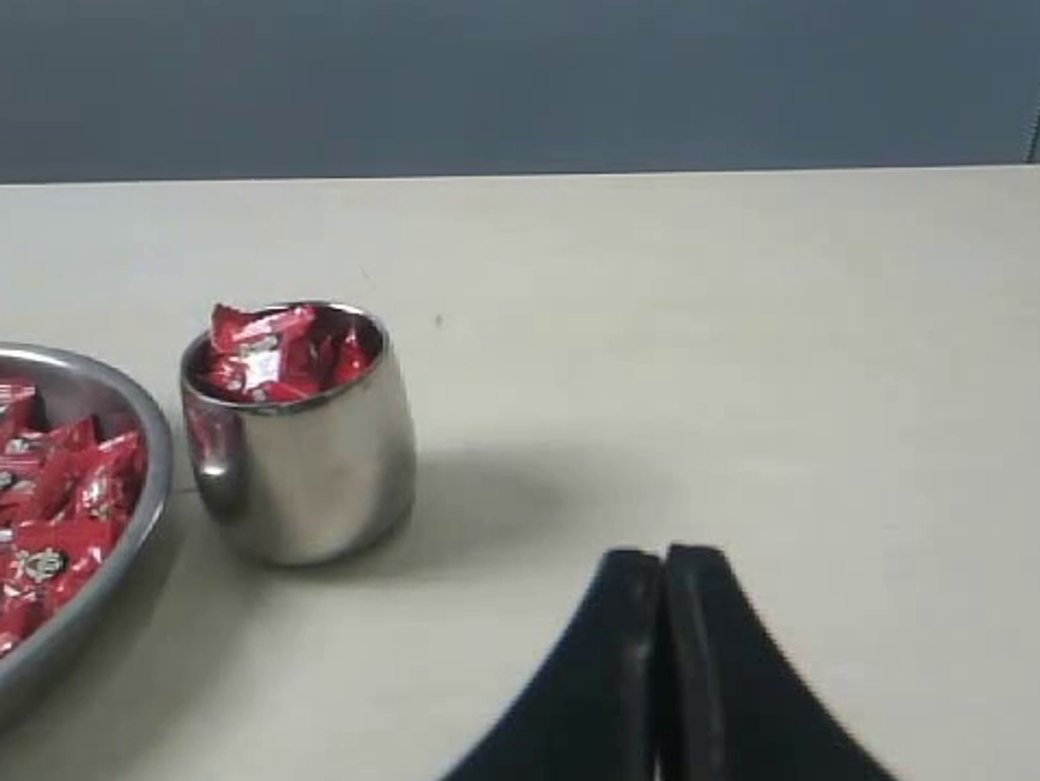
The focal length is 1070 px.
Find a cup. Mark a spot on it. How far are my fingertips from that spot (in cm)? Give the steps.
Where the fingertips would meet: at (664, 623), depth ~ 12.0 cm
Cup: at (303, 460), depth ~ 34.9 cm
Forward = object depth - fingertip depth = 34.9 - 12.0 = 22.9 cm
Right of the fingertips ~ -11.8 cm
Down from the fingertips ~ 0.7 cm
Total distance = sqrt(forward**2 + right**2 + down**2) = sqrt(22.9**2 + (-11.8)**2 + 0.7**2) = 25.8 cm
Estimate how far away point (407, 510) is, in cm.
39.8
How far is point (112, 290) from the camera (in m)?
0.55
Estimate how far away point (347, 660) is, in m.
0.35
